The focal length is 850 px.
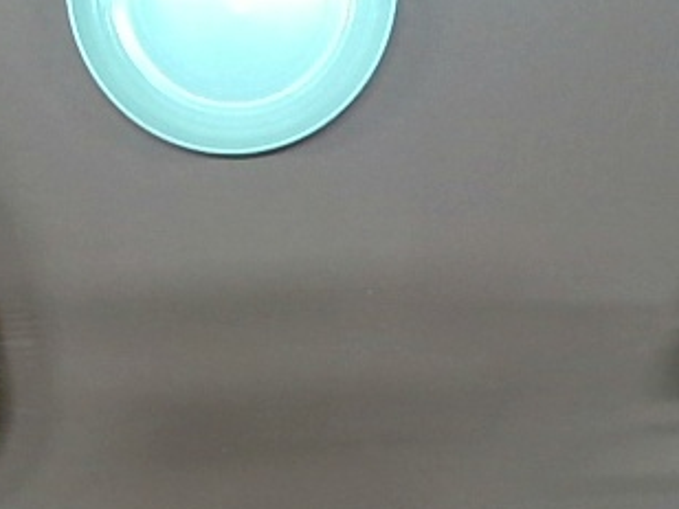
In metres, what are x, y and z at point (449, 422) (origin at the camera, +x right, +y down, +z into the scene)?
(0.073, 0.114, 0.584)

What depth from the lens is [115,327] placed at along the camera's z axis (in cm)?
55.9

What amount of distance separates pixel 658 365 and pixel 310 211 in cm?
25.4

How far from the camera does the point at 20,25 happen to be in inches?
20.51

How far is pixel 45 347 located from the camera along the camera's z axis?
21.97 inches

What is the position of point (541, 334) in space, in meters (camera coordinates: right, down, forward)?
(0.133, 0.053, 0.577)

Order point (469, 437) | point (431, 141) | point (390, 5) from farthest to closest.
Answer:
point (469, 437) → point (431, 141) → point (390, 5)

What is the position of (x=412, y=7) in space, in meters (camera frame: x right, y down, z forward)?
(0.044, -0.153, 0.535)

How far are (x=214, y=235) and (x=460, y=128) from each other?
0.563 feet

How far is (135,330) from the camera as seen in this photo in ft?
1.84

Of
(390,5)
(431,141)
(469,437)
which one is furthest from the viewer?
(469,437)

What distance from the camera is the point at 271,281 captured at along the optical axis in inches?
22.03

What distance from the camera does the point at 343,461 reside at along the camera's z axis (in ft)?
1.92

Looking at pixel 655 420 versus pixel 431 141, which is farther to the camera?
pixel 655 420

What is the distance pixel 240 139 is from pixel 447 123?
0.13 meters

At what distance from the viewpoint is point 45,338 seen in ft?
1.83

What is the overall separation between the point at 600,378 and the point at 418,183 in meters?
0.18

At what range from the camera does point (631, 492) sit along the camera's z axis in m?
0.60

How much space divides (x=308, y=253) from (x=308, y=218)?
2.3 centimetres

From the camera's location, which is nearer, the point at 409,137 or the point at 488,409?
the point at 409,137

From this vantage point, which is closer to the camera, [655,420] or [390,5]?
[390,5]

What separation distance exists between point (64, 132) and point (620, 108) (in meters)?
0.35

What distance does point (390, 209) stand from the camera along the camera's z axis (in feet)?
1.82
